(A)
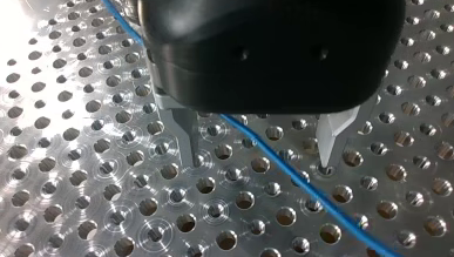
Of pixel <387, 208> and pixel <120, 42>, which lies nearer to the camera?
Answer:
Pixel <387, 208>
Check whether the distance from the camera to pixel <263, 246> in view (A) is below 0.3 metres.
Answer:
Yep
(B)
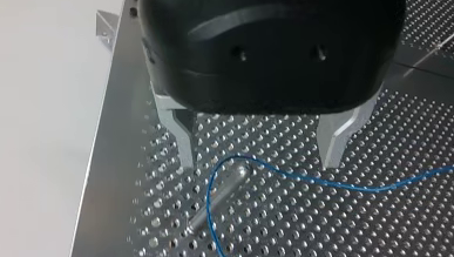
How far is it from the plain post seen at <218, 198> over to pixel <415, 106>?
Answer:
Approx. 0.452 metres
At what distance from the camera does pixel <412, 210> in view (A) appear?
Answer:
Approx. 0.157 metres
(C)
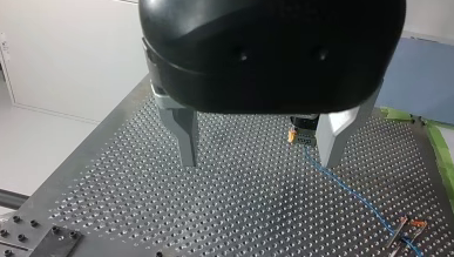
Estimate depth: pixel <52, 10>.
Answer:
Approx. 1.667 metres
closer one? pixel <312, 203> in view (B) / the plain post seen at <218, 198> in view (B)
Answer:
The plain post seen at <218, 198> in view (B)
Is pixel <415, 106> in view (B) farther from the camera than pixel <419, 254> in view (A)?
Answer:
Yep
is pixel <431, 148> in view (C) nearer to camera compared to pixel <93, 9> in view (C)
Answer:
Yep
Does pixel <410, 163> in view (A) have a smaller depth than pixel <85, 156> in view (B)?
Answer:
Yep
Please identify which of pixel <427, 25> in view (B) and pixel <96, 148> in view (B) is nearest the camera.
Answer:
Pixel <96, 148> in view (B)
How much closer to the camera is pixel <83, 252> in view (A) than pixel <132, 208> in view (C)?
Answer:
0.477 metres
